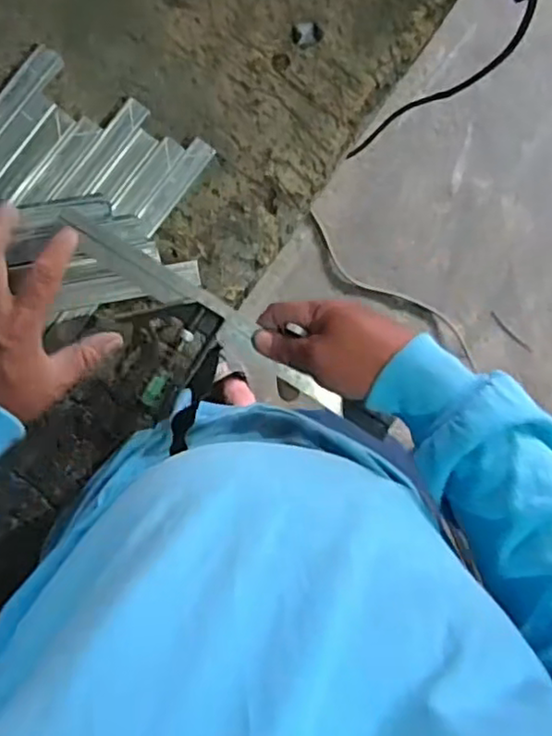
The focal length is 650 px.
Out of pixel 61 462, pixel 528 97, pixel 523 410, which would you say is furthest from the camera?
pixel 528 97

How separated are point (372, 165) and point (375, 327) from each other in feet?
2.964

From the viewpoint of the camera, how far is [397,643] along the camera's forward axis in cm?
28.2

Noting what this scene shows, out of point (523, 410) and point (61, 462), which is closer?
point (523, 410)

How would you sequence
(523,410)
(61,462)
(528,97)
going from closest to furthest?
(523,410)
(61,462)
(528,97)

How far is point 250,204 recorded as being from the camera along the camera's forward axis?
1.739ft

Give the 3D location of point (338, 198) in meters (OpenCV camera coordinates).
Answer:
(0.121, -0.343, 1.270)

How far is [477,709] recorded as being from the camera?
25.7cm

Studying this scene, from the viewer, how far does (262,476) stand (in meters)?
0.380

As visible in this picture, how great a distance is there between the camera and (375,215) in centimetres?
127.8

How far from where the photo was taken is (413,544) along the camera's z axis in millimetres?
361

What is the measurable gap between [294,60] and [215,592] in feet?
1.385

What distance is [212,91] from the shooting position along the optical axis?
509 millimetres

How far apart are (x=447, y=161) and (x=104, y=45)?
945mm

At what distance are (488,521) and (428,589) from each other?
0.107 m

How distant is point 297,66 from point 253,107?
5.2cm

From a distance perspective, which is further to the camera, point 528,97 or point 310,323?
point 528,97

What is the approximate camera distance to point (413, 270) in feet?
4.296

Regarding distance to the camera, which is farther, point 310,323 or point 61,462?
point 61,462

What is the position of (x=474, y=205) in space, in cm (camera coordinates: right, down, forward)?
(39.2, -33.6, 131.8)

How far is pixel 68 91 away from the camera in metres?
0.487

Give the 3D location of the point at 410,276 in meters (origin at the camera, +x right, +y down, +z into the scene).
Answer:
(0.259, -0.192, 1.309)

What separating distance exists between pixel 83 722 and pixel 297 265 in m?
1.109
